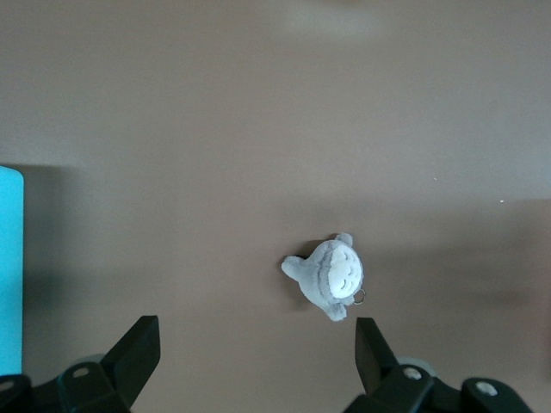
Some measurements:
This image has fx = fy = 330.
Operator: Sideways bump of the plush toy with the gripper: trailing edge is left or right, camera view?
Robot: Left
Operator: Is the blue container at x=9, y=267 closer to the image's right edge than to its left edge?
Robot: No
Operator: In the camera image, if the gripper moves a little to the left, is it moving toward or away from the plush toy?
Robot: Away from
